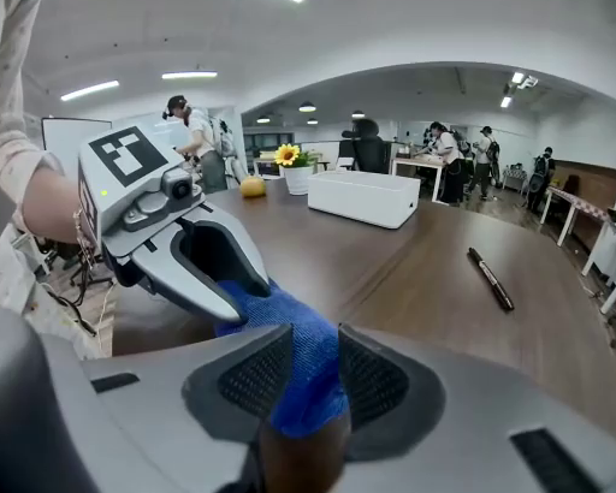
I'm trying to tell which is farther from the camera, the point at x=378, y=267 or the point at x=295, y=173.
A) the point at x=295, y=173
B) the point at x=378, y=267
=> A
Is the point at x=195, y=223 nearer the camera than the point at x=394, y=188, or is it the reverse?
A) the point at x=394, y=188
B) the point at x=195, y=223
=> B
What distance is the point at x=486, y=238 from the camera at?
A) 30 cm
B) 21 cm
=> A
